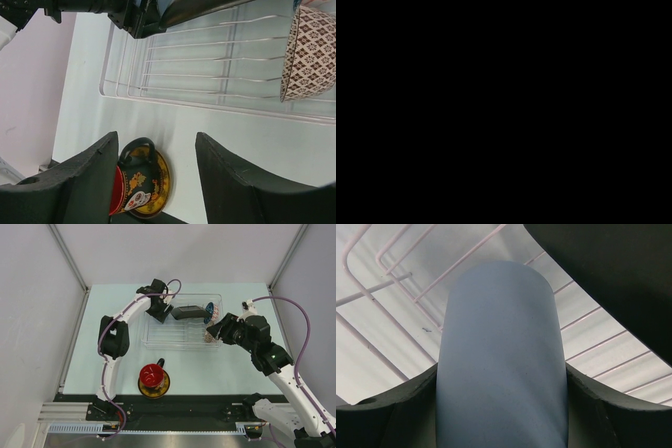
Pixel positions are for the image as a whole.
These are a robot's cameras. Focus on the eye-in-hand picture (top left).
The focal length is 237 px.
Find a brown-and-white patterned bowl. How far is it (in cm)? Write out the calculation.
Location: (313, 54)
Edge pixels: (306, 97), (323, 12)
Size in the image = √((323 - 306)² + (97 - 12)²) = 87 px
Physical size ≈ 9.6 cm
Distance = focal length · physical size / size in the image = 237 · 9.6 / 87 = 26.2 cm
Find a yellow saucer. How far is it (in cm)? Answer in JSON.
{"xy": [164, 182], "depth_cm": 46.5}
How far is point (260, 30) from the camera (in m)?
0.391
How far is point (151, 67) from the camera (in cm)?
54.4
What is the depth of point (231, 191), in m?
0.079
